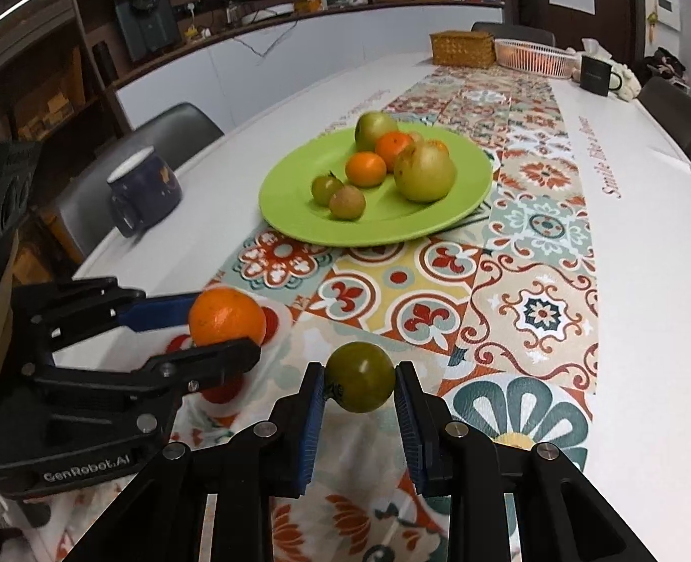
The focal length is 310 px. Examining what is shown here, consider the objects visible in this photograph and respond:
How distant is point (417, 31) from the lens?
1.357 meters

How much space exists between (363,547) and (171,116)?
693 millimetres

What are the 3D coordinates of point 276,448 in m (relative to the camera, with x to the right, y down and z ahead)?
(-0.019, 0.044, 0.072)

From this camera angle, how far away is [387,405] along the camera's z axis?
0.494ft

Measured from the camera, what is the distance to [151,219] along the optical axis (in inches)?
13.11

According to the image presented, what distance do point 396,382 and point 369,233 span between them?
128 mm

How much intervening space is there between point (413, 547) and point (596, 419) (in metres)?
0.116

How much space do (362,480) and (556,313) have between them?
14.9cm

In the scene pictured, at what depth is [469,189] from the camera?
229 millimetres

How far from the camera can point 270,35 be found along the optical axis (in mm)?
995

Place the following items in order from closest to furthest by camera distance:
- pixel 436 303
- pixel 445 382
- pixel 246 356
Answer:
pixel 246 356 → pixel 445 382 → pixel 436 303

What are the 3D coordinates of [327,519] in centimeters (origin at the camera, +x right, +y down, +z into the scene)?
(-1.0, 11.4, 11.6)

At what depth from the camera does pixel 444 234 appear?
224mm

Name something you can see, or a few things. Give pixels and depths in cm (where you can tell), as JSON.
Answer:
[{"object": "pink basket", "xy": [533, 56], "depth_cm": 53.0}, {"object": "black mug", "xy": [596, 74]}, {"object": "dark blue mug", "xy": [142, 191], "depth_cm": 30.6}, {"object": "wicker box", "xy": [463, 49], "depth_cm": 59.5}, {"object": "small green fruit", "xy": [360, 377], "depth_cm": 10.3}]

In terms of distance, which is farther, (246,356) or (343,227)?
(343,227)

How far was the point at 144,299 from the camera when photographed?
0.136 meters

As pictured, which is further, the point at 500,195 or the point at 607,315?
the point at 500,195

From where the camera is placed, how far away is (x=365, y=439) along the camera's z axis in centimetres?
14.1
